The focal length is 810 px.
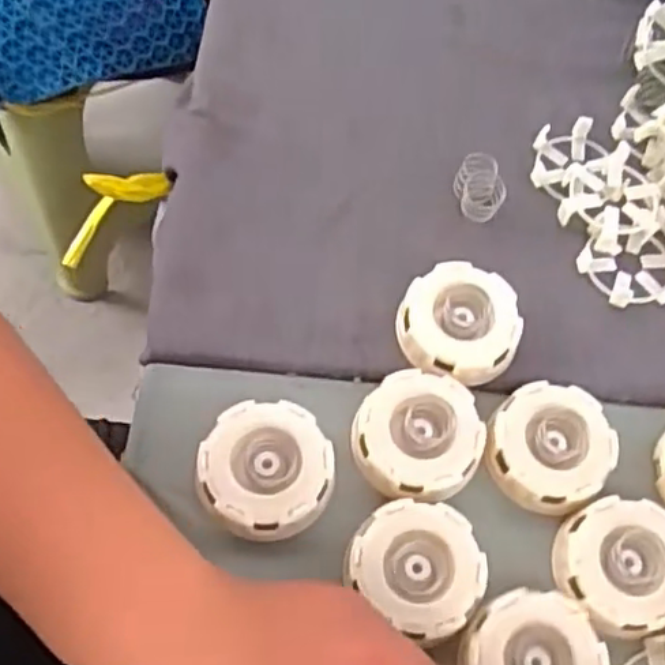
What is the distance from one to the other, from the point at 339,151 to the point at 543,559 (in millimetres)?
250

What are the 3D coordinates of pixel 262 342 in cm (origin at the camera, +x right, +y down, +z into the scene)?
(-3.5, 0.6, 41.5)

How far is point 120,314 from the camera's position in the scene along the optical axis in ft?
3.932

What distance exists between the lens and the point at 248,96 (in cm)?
48.4

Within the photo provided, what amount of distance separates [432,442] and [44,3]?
0.625 meters

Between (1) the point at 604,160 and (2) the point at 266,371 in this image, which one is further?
(1) the point at 604,160

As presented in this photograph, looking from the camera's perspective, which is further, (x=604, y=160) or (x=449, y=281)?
(x=604, y=160)

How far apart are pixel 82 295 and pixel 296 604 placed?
0.954m

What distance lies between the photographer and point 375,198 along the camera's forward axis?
45.9 centimetres

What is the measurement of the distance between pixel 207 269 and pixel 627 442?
23.6 centimetres

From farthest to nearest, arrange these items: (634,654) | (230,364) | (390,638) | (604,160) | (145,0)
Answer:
(145,0) > (604,160) > (230,364) > (634,654) > (390,638)

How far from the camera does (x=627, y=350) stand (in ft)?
1.382

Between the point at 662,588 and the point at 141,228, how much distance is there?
2.980 ft

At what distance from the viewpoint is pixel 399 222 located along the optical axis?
0.451 meters

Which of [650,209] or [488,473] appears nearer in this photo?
[488,473]

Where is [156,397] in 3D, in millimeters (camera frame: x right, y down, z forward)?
(-87, 33, 410)

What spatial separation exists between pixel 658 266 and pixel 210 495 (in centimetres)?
27.6

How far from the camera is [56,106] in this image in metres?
0.906

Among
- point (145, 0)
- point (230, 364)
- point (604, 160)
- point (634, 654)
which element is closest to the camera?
point (634, 654)

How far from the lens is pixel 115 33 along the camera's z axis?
32.31 inches

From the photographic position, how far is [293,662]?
271mm

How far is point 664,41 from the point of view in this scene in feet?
1.464

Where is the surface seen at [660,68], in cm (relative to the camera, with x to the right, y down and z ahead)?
(19.9, -15.9, 47.8)
